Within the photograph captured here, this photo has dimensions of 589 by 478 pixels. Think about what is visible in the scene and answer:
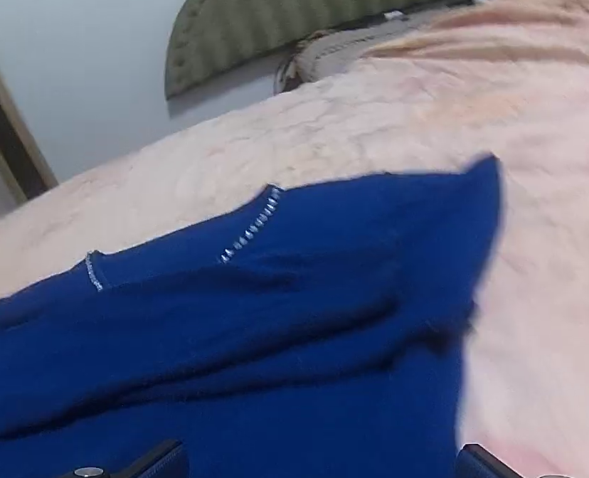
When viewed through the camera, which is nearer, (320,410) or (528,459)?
(528,459)

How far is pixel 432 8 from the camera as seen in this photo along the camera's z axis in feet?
4.61

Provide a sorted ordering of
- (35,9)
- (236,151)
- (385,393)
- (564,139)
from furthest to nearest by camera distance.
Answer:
(35,9), (236,151), (564,139), (385,393)

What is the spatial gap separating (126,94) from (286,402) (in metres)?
1.48

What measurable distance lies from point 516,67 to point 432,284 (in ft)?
1.20

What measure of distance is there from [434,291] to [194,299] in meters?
0.15

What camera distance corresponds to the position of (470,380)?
7.68 inches

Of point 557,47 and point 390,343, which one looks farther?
point 557,47

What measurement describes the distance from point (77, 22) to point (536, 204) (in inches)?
59.70

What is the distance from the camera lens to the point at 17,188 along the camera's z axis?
1.33 metres

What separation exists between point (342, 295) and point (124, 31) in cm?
145.1

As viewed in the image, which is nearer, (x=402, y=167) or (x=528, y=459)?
(x=528, y=459)

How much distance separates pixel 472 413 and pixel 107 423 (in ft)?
0.60

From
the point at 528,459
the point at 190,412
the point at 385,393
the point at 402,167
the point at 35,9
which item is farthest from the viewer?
the point at 35,9

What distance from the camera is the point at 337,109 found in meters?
0.59

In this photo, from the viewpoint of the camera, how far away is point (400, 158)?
15.61 inches

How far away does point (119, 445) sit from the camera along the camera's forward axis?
0.771ft

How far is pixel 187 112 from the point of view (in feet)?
5.12

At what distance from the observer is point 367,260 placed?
27.3 cm

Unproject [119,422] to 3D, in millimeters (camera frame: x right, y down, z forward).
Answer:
(-92, 91, 250)

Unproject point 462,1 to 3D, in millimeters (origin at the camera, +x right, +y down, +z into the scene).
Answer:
(446, -681, 1326)

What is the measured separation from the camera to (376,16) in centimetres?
146.0

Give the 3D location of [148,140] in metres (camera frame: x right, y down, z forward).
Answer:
(-0.449, -0.313, 1.581)
